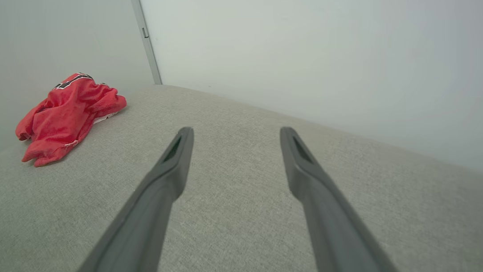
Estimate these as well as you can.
The maximum extent of the garment at column 68, row 117 is roughly 7 in.
